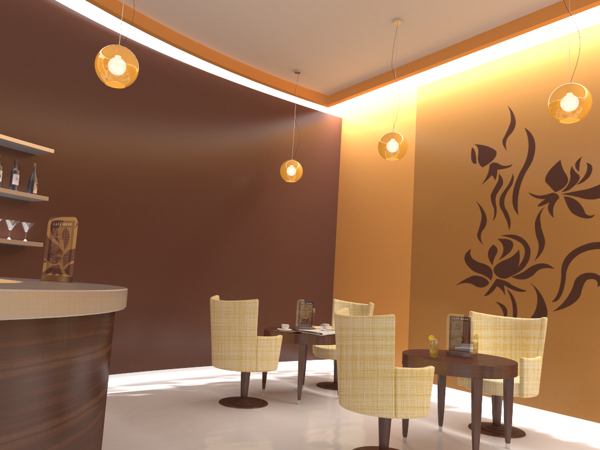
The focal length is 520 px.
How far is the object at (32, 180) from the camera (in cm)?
476.1
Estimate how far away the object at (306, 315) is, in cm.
569.1
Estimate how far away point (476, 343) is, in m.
4.340
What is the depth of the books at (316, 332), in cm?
542.0
